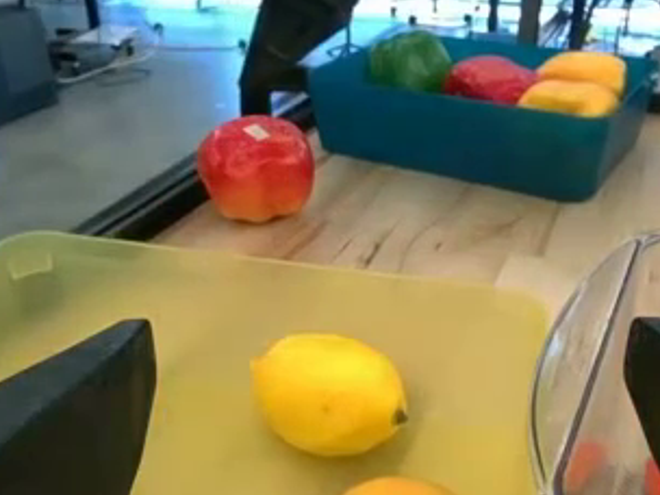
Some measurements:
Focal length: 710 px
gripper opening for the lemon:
0.06 metres
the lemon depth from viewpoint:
0.28 metres
